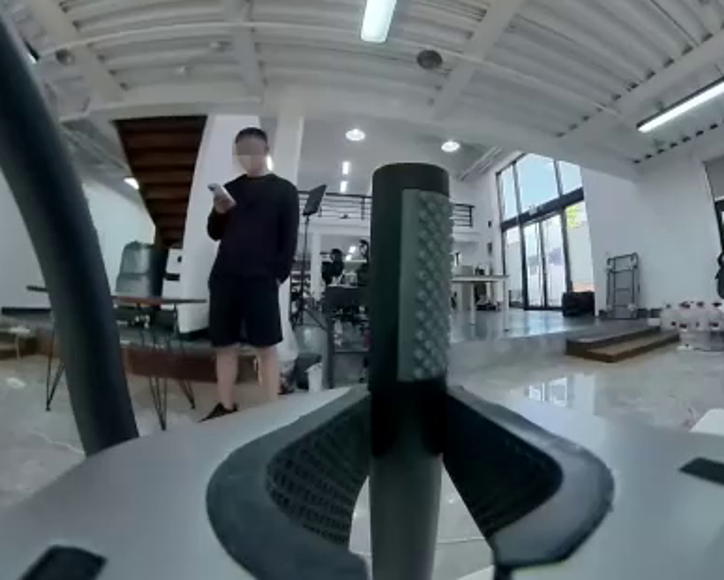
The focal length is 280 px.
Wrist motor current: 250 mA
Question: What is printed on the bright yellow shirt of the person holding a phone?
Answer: The shirt isn't yellow; it is dark and looks plain.

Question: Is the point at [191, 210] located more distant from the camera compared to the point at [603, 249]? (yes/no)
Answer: No.

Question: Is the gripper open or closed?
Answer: It looks closed.

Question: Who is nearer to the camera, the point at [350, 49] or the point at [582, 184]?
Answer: point at [350, 49]

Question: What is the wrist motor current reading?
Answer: 250 mA

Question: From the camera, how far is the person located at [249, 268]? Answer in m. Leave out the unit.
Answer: 1.47

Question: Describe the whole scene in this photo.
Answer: The photo shows a bright indoor space with white walls, a white ceiling with beams, and a shiny floor. A person in dark clothes stands on the left looking at a phone, with tables, a staircase and tall glass doors around the room. Dark gripper parts and a light grey surface fill the foreground.

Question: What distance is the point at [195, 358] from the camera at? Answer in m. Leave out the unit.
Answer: 2.40

